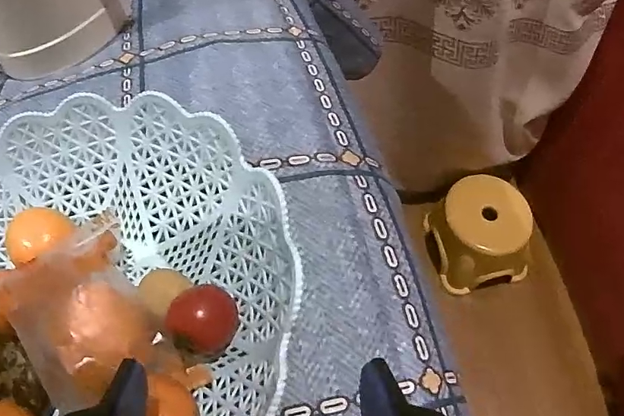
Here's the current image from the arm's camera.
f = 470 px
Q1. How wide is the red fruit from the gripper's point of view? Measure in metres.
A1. ~0.028 m.

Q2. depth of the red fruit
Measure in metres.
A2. ~0.182 m.

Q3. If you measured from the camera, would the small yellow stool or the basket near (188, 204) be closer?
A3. The basket.

